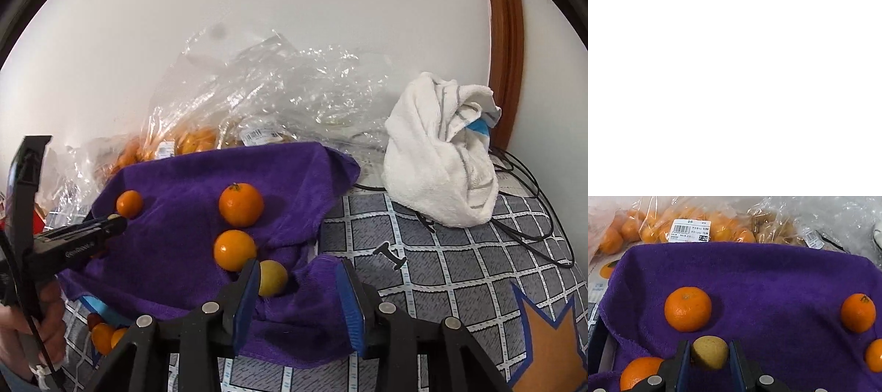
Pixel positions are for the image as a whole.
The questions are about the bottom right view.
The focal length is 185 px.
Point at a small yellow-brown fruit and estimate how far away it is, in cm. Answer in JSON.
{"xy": [709, 357], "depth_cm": 11.8}
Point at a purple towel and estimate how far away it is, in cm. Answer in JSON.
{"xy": [772, 293], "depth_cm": 19.0}
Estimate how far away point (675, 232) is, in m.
0.24
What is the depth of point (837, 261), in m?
0.19
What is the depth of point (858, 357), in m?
0.13
